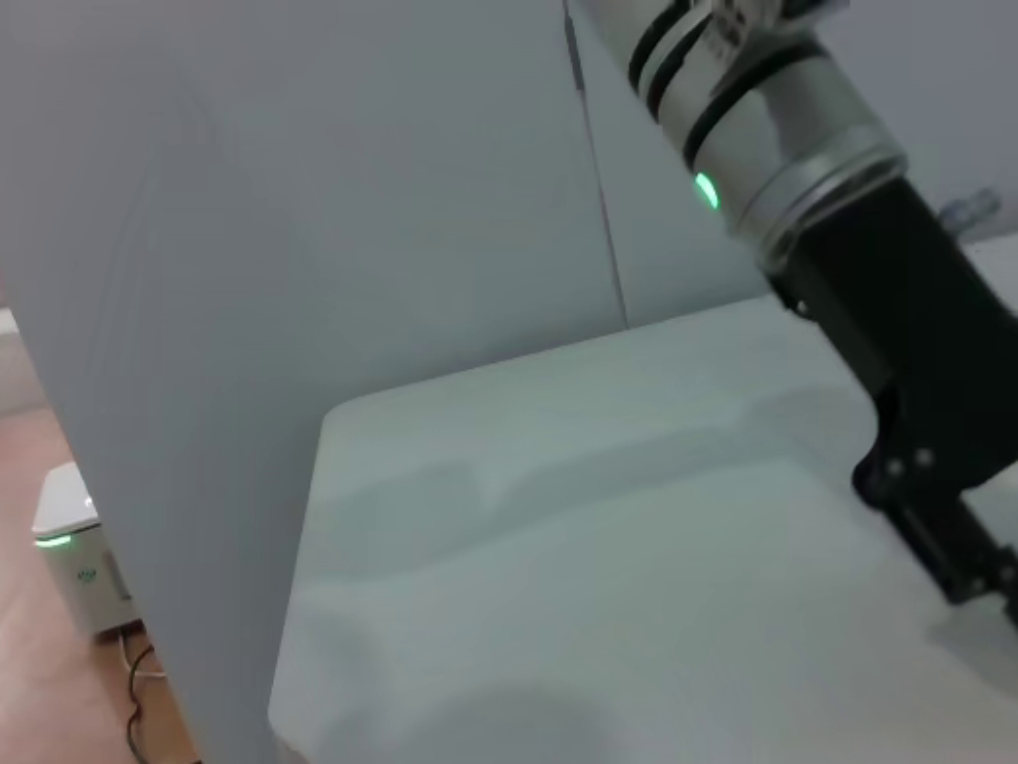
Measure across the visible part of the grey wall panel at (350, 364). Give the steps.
Physical size ~ 35.9 cm
Opposite edges: (86, 477), (609, 254)
Size in pixels = sqrt((609 - 86)**2 + (477 - 254)**2) = 569 px
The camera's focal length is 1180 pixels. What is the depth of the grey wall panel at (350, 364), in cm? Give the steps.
Depth = focal length * physical size / size in pixels = 1180 * 35.9 / 569 = 74.4 cm
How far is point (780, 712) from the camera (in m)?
0.388
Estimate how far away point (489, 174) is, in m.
0.709
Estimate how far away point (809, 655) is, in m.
0.413
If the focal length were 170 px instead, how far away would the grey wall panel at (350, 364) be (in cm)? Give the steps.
Depth = focal length * physical size / size in pixels = 170 * 35.9 / 569 = 10.7 cm
